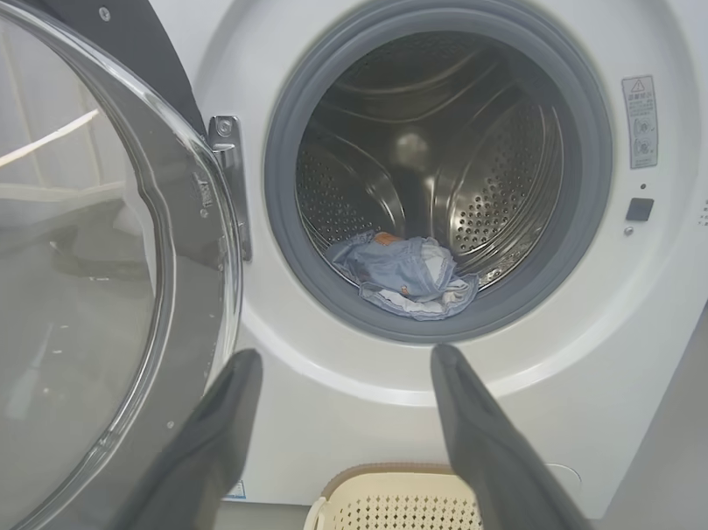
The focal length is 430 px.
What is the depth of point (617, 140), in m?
0.40
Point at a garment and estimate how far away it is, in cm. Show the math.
Location: (398, 268)
Endpoints: (337, 268), (477, 285)
Apparent size = sqrt((477 - 337)^2 + (285 - 268)^2) = 141 px
Actual size: about 18.3 cm
Depth = focal length * actual size / apparent size = 430 * 18.3 / 141 = 55.8 cm
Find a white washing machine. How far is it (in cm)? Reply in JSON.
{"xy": [445, 122], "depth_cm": 72.7}
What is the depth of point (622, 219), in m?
0.43
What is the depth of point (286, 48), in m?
0.37
